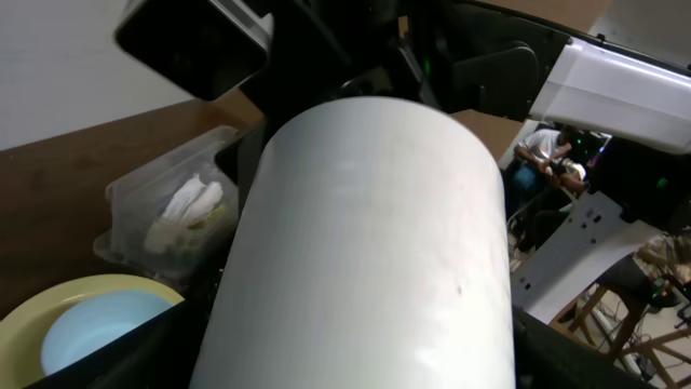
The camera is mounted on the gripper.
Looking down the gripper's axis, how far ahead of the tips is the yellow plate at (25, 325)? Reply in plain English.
About 18.4 cm, forward only.
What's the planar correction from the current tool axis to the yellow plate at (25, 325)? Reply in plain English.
I'd say 32.4 cm left and 20.0 cm down.
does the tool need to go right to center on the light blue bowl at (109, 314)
No
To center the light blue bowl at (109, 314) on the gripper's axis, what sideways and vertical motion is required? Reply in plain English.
Go 26.1 cm left and 21.2 cm down.
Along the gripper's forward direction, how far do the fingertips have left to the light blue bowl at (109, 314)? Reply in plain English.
21.1 cm ahead.
